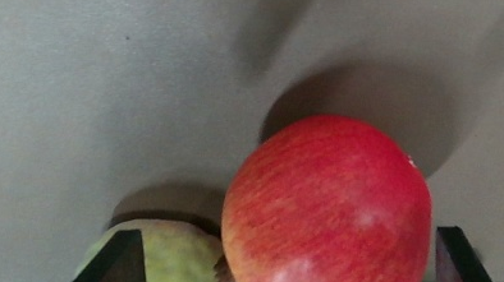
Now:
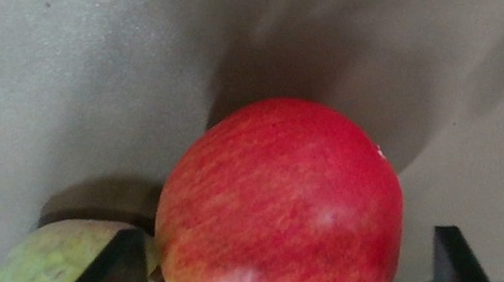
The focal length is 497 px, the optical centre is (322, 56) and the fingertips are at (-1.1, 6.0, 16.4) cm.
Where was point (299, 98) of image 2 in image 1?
[342, 116]
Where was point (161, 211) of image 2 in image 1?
[228, 212]
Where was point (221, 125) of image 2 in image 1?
[276, 139]
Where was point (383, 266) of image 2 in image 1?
[416, 258]
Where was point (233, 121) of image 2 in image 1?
[286, 136]
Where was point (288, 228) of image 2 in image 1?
[337, 227]
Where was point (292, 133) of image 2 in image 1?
[337, 147]
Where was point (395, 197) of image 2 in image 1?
[425, 200]
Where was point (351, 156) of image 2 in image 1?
[387, 166]
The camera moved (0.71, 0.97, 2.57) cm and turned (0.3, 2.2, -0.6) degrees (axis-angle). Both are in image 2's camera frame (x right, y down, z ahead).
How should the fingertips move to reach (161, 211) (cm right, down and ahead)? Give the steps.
Match in image 1: (228, 212)
Lens distortion: small
Without the rotation = (228, 212) rotated by (-0.3, -2.2, 0.6) degrees = (206, 215)
Shift in x = 206 − 161 = 45 px
Pixels from centre = 206 − 322 = -116 px
Depth = (focal length × move right − pixels from centre × move ahead) / shift = (497 × 0.71 − (-116) × 2.57) / 45 = (352.87 − (-298.12)) / 45 = 650.99 / 45 = 14.5 cm
Right of the camera = (x − centre x) × depth / focal length = (161 − 322) × 14.5 / 497 = -4.7 cm
Down from the camera = (y − centre y) × depth / focal length = (211 − 56) × 14.5 / 497 = 4.5 cm
Offset = (right, down, depth) − fingertips = (-4.7, 4.5, 14.5) − (-1.1, 6.0, 16.4) = (-3.6, -1.5, -1.9) cm
Is that point where the fingertips would close? maybe
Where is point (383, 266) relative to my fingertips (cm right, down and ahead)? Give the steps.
Match in image 1: (416, 258)
Lens distortion: small
Without the rotation = (416, 258) rotated by (-0.3, -2.2, 0.6) degrees = (394, 261)
Shift in x = 394 − 383 = 11 px
Pixels from centre = 394 − 322 = 72 px
Depth = (focal length × move right − pixels from centre × move ahead) / shift = (497 × 0.71 − 72 × 2.57) / 11 = (352.87 − 185.04) / 11 = 167.83 / 11 = 15.3 cm
Right of the camera = (x − centre x) × depth / focal length = (383 − 322) × 15.3 / 497 = 1.9 cm
Down from the camera = (y − centre y) × depth / focal length = (266 − 56) × 15.3 / 497 = 6.5 cm
Offset = (right, down, depth) − fingertips = (1.9, 6.5, 15.3) − (-1.1, 6.0, 16.4) = (3.0, 0.5, -1.1) cm
Is that point where the fingertips would close? maybe
